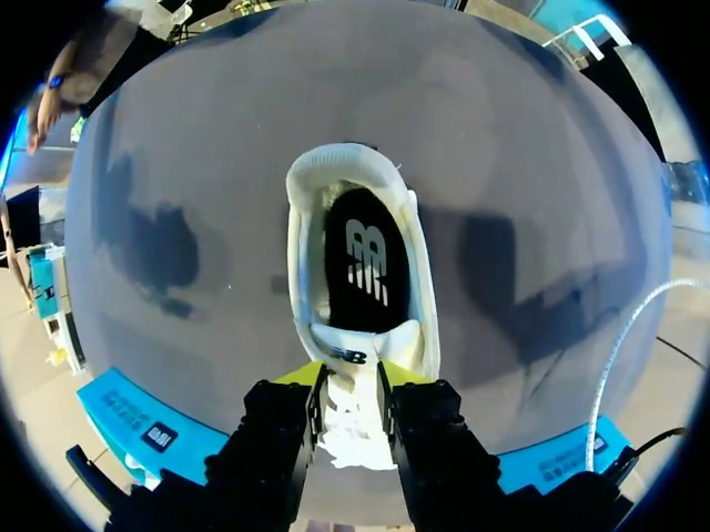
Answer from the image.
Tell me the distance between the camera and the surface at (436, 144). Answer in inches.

7.0 in.

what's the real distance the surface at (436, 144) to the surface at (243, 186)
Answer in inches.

7.2 in.

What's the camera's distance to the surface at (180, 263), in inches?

8.5 in.

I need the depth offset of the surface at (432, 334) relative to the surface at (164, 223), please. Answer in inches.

-4.0 in.

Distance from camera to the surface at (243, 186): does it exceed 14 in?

No.

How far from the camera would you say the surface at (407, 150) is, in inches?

7.1 in.

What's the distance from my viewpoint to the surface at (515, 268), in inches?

7.4 in.

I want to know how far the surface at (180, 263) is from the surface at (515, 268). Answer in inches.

14.0 in.

